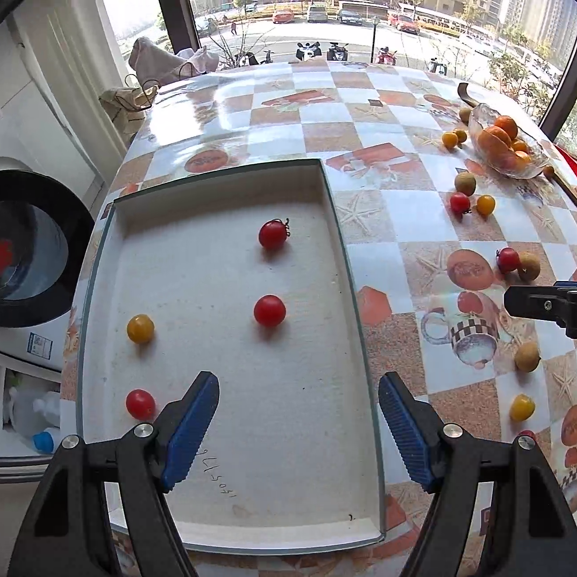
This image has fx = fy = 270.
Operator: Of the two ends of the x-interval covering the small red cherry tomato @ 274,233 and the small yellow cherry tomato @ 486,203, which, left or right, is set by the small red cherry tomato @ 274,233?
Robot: Left
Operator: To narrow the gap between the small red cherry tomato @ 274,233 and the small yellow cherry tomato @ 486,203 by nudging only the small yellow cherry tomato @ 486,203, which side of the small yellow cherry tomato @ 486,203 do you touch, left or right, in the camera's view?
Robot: Right
